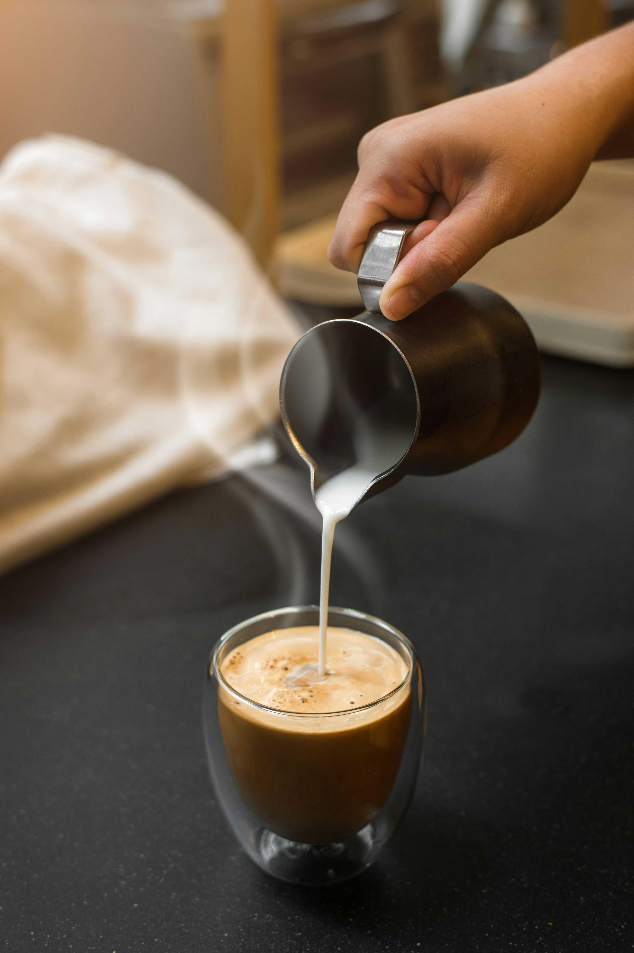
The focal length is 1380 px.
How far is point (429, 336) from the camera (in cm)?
49.8
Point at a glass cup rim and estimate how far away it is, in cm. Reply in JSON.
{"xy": [308, 609], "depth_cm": 57.2}
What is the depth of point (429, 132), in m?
0.520
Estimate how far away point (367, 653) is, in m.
0.556
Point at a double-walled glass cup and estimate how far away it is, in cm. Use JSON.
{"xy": [314, 760], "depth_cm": 51.4}
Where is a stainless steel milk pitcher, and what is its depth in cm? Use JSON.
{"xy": [411, 378], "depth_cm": 53.0}
